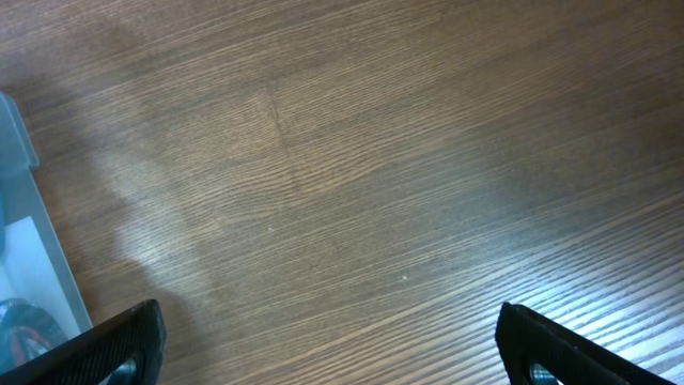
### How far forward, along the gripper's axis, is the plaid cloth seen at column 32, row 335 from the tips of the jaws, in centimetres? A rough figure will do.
The plaid cloth seen at column 32, row 335: 9 cm.

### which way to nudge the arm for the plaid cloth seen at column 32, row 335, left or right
Left!

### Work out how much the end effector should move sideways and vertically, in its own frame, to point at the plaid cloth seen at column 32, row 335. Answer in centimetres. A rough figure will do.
You'd move 20 cm to the left and 11 cm down.

